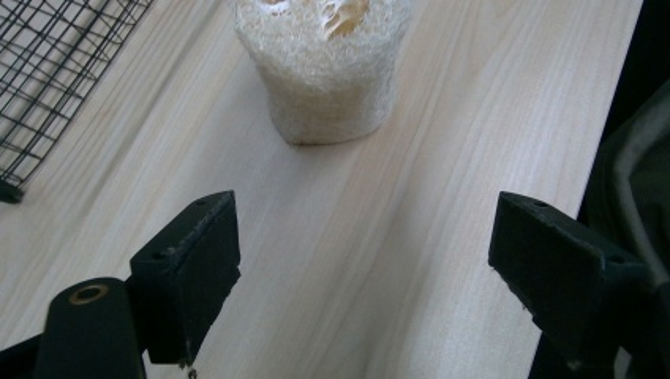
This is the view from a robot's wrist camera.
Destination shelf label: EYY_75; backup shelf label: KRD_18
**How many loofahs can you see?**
There is one loofah.

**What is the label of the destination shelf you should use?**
The destination shelf label is EYY_75.

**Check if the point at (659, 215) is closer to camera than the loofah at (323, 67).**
No

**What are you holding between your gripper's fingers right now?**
Nothing, the gripper is empty.

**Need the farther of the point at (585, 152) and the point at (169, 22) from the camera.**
Between the point at (585, 152) and the point at (169, 22), the one lying at greater depth is the point at (169, 22).

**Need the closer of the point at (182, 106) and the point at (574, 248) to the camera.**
Depth-wise, of the point at (182, 106) and the point at (574, 248), the nearer is the point at (574, 248).

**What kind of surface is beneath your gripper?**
A light wood-grain tabletop.

